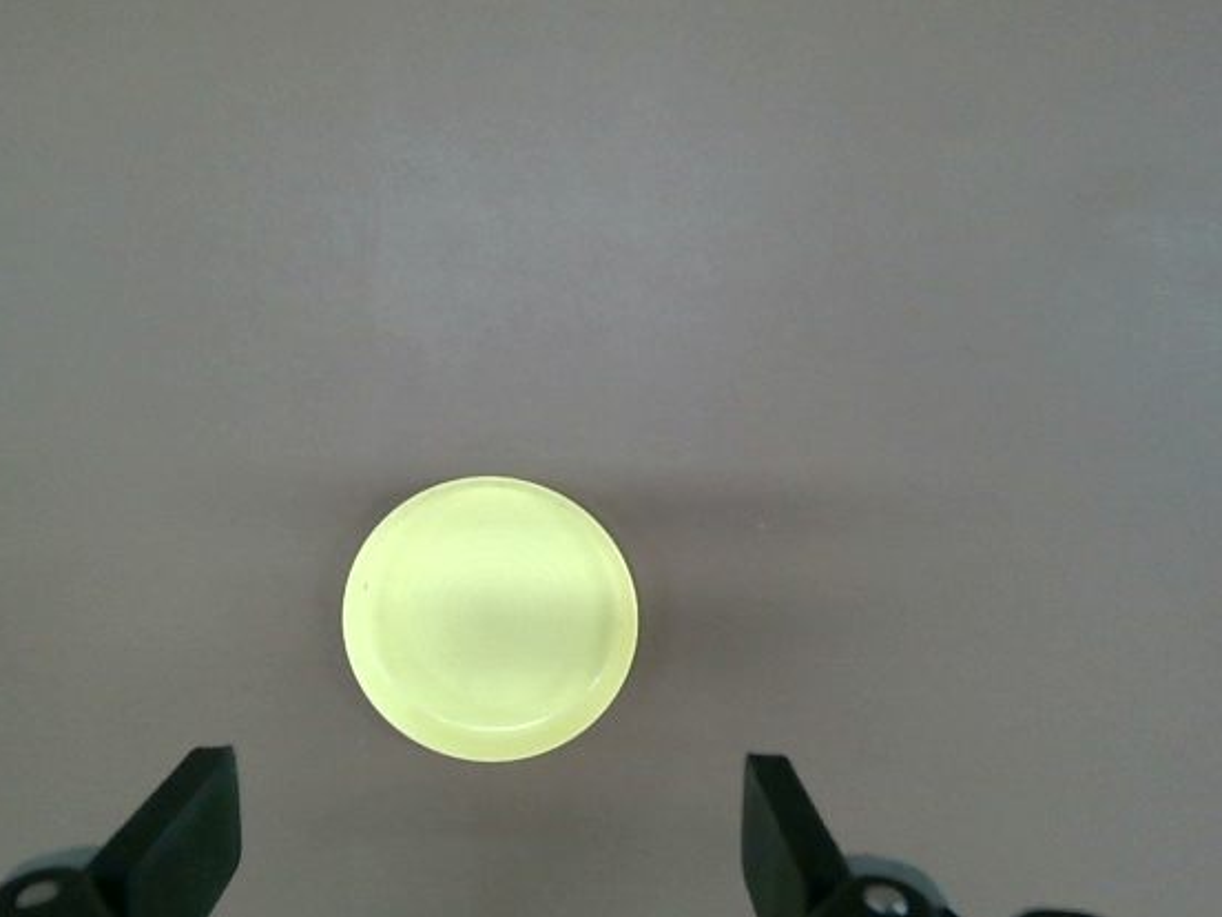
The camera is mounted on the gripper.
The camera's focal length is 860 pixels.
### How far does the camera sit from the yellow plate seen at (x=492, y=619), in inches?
21.7 in

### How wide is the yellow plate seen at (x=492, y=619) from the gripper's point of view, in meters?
0.186 m

